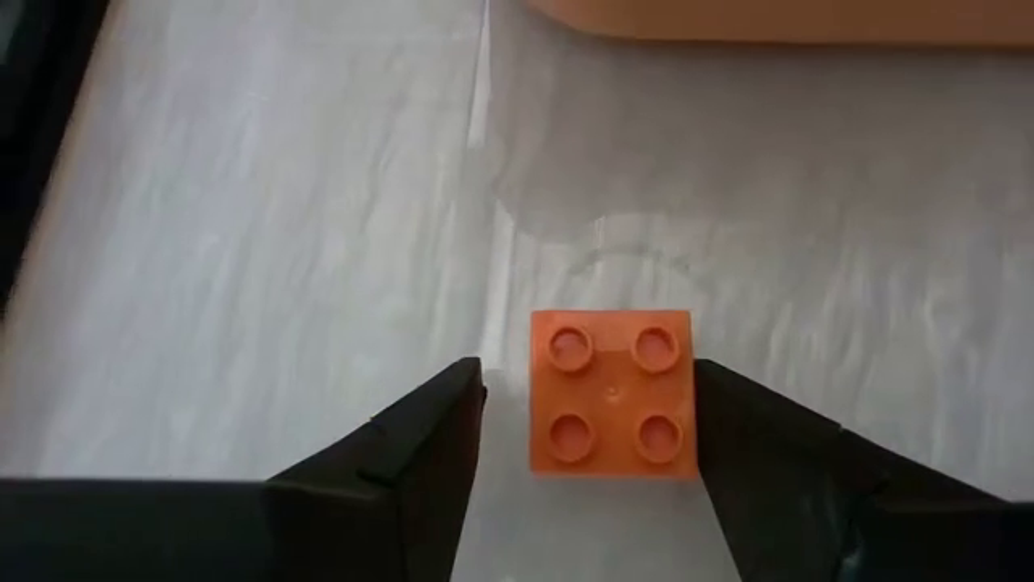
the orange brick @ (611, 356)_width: 1.2 inches.
